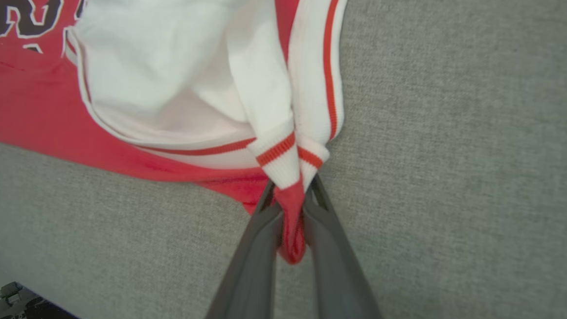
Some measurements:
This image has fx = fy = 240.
Give me the depth of the point at (480,75).
roughly 4.0 inches
Give me the depth of the point at (324,207).
roughly 3.1 inches
Give me the depth of the point at (510,297).
roughly 3.4 inches
Give me the depth of the point at (517,253).
roughly 3.5 inches
Give me the depth of the point at (264,79).
roughly 3.2 inches
Give me the depth of the point at (473,31).
roughly 4.1 inches
